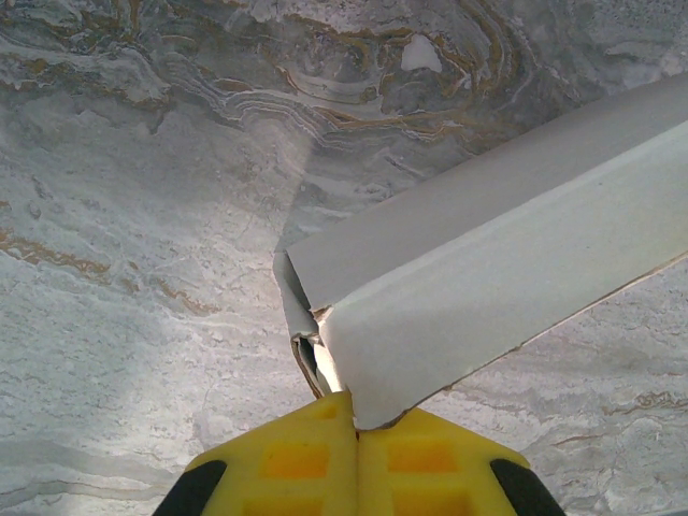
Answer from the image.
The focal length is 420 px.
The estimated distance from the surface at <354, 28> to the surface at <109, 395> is 21.6 centimetres.
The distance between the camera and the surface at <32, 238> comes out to 18.9 centimetres.
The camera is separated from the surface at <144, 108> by 19.0 centimetres.
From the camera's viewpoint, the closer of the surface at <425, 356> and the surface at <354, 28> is the surface at <425, 356>.
